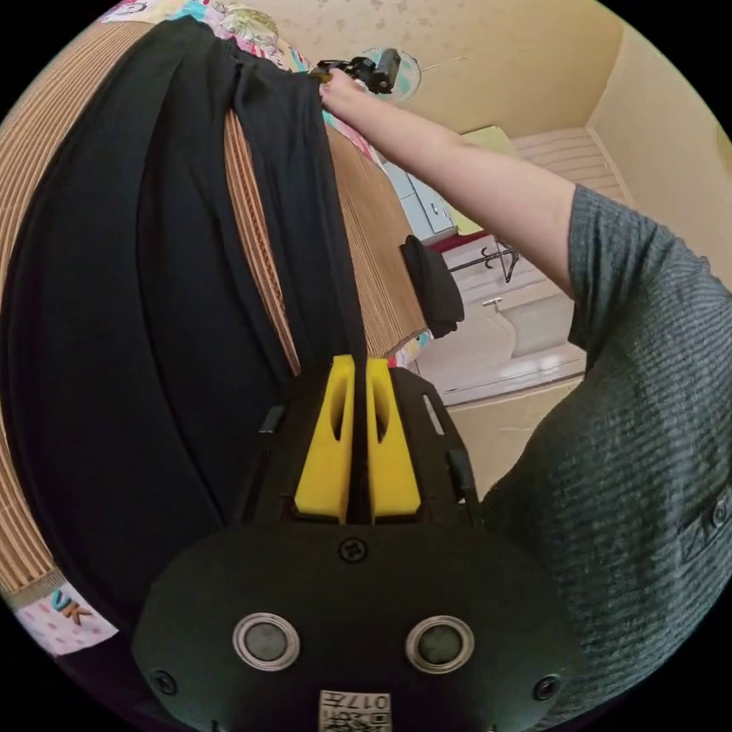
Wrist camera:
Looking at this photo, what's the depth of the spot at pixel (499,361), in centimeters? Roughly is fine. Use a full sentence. The spot at pixel (499,361) lies at roughly 235 cm from the camera.
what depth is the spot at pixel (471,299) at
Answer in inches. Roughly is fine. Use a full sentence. In this image, the depth of the spot at pixel (471,299) is roughly 90 in.
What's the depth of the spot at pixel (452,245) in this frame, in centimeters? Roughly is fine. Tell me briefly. The depth of the spot at pixel (452,245) is 213 cm.
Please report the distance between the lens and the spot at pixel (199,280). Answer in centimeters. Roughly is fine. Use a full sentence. The distance between the lens and the spot at pixel (199,280) is 17 cm.
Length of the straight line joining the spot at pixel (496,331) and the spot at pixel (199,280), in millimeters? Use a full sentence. The distance separating the spot at pixel (496,331) and the spot at pixel (199,280) is roughly 2602 mm.
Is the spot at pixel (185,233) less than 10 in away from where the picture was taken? yep
